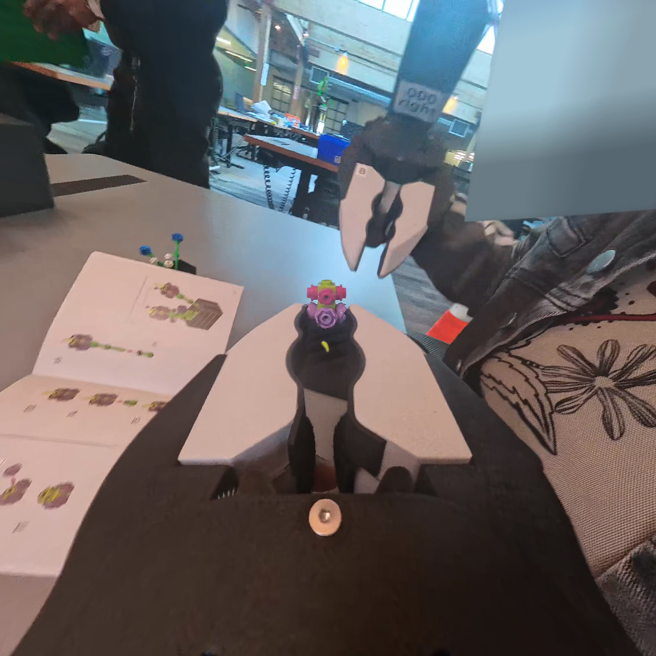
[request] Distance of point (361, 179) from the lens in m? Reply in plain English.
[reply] The depth at point (361, 179) is 0.218 m.
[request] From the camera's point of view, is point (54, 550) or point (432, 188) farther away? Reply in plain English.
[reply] In terms of distance to the camera, between point (432, 188) and point (54, 550) the larger belongs to point (432, 188).
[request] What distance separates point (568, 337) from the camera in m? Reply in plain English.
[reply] The camera is separated from point (568, 337) by 0.192 m.
